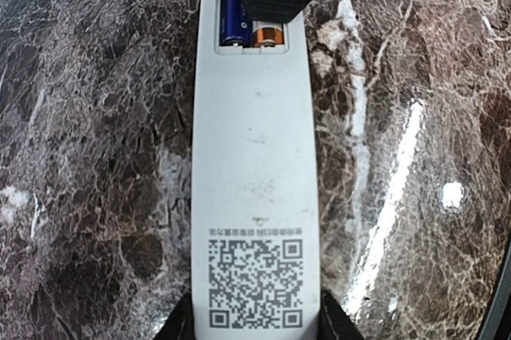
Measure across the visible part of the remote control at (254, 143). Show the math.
Real size ≈ 3.5 cm
Endpoints: (192, 143), (315, 143)
Size in pixels = 315 − 192 = 123 px
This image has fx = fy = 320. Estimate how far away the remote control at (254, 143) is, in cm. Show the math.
Depth = focal length × real size / size in pixels = 320 × 3.5 / 123 = 9.1 cm
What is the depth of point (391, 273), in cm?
9.7
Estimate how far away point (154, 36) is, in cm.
12.9
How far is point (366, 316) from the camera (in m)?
0.093
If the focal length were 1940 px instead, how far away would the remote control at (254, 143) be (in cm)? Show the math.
Depth = focal length × real size / size in pixels = 1940 × 3.5 / 123 = 55.2 cm
